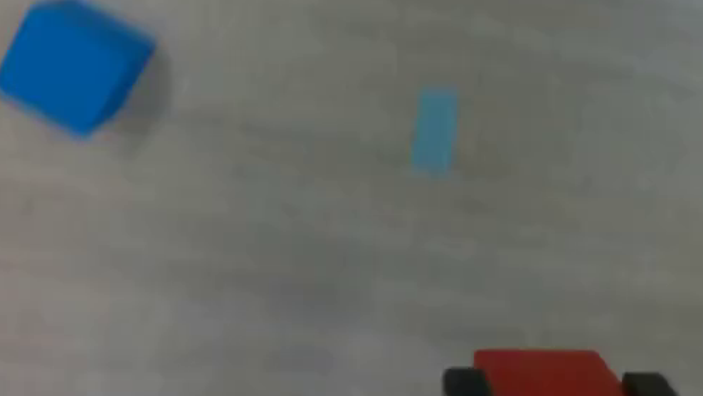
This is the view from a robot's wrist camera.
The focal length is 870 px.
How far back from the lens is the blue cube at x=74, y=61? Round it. 8 inches.
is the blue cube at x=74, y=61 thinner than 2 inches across Yes.
